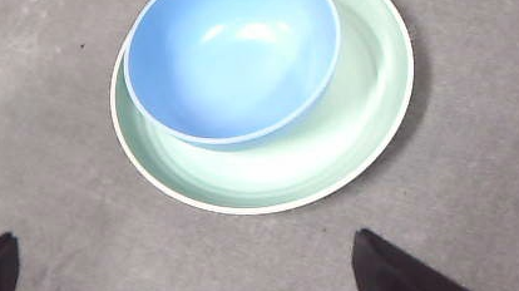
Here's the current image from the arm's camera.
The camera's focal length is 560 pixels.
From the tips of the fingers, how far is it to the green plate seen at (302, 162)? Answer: 24.6 centimetres
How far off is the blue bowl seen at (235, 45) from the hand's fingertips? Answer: 30.5 centimetres
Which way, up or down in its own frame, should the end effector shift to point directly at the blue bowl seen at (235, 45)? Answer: down
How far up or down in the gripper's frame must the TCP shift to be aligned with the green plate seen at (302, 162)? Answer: 8.6 centimetres down
